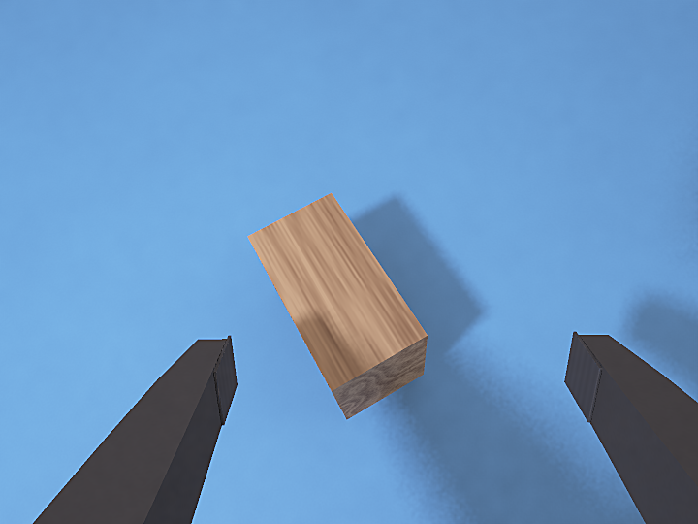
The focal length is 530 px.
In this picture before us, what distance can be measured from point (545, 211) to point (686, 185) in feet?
0.197

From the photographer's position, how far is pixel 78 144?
0.874 feet

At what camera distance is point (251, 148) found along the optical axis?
0.254m

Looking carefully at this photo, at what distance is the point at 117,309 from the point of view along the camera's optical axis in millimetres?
221

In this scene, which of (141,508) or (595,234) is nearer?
(141,508)

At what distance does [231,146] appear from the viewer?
25.6 cm

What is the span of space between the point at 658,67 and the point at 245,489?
0.261m

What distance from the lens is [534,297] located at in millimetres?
206

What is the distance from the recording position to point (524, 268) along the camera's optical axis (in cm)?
21.2

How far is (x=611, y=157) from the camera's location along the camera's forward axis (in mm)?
232

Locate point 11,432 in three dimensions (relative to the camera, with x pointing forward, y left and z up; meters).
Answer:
(0.202, 0.129, -0.065)

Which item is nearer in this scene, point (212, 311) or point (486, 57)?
point (212, 311)

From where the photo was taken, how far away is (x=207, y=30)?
0.973 ft

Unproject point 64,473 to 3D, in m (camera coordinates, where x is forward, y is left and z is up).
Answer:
(0.193, 0.104, -0.077)

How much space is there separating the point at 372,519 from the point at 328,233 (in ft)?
0.316

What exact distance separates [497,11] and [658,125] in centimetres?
10.3

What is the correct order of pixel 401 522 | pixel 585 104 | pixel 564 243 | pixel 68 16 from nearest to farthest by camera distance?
pixel 401 522
pixel 564 243
pixel 585 104
pixel 68 16

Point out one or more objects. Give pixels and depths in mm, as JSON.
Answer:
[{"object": "block", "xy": [342, 304], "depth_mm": 165}]
